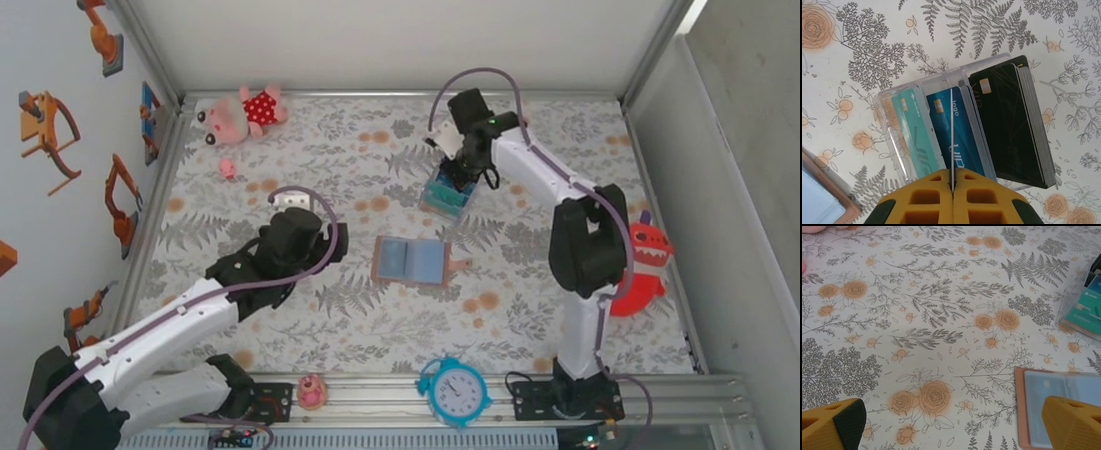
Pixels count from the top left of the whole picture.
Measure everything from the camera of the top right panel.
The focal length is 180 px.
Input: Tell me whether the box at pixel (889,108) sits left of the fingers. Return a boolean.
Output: true
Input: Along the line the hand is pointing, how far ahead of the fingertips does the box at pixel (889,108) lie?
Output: 97 mm in the pointing direction.
